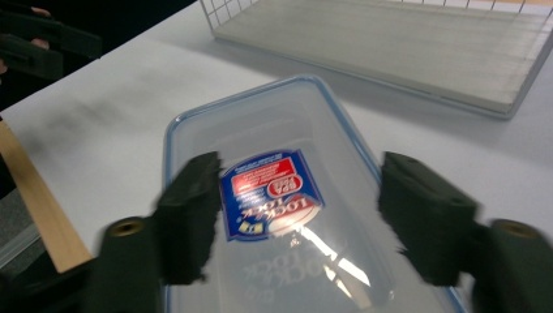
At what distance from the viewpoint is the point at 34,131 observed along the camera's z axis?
381 mm

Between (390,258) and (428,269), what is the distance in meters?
0.125

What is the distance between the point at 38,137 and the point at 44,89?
0.129m

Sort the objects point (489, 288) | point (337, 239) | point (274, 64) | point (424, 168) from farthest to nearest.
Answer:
point (274, 64)
point (337, 239)
point (424, 168)
point (489, 288)

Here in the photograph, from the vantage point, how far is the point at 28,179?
12.90 inches

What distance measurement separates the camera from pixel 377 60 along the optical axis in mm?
305

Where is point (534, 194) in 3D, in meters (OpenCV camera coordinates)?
(0.177, 0.027, 0.193)

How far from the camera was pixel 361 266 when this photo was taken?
7.36 inches

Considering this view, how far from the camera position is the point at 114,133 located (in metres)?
0.342

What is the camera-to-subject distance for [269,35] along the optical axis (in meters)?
0.392

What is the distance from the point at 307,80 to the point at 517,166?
0.207m

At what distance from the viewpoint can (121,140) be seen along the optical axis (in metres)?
0.332

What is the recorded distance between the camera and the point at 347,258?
0.630 feet

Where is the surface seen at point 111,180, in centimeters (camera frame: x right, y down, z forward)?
(-17.0, 2.5, 29.2)

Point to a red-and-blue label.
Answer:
[271, 196]

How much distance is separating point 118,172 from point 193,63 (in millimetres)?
196

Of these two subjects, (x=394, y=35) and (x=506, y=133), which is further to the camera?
(x=394, y=35)

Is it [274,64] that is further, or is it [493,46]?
[274,64]
